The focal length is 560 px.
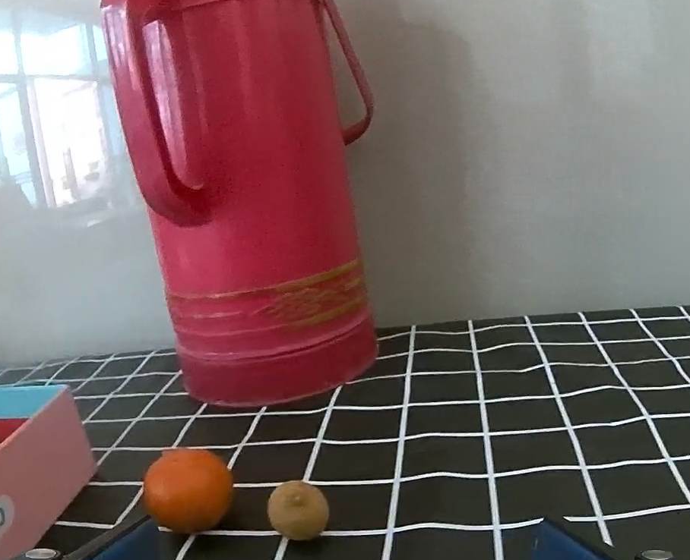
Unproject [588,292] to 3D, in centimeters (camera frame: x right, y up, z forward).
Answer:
(21.2, -0.5, 46.7)

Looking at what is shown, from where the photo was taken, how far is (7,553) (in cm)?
21.6

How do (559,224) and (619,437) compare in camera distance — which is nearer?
(619,437)

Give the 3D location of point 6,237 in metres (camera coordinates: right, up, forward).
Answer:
(-0.364, 0.060, 0.541)

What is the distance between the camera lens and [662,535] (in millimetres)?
194

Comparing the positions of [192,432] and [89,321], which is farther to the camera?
[89,321]

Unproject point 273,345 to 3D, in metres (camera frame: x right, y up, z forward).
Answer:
(-0.046, -0.042, 0.363)

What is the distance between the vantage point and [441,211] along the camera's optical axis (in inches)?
18.60

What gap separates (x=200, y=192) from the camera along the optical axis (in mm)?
335

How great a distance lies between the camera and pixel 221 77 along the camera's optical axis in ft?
1.05

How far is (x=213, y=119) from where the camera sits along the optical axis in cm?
32.6

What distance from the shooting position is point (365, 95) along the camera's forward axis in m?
0.41

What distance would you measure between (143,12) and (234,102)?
7.9 cm

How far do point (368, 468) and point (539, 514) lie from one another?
0.09 m

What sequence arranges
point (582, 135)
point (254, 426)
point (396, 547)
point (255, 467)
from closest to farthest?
point (396, 547) → point (255, 467) → point (254, 426) → point (582, 135)

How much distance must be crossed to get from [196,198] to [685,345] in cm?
35.0

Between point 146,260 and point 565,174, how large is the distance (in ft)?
1.26

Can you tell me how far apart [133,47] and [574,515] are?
12.74 inches

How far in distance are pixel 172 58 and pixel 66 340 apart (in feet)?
1.21

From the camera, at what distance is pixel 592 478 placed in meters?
0.24

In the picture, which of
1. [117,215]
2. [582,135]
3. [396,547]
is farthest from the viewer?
[117,215]

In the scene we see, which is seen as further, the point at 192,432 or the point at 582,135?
the point at 582,135

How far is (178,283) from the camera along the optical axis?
14.75 inches
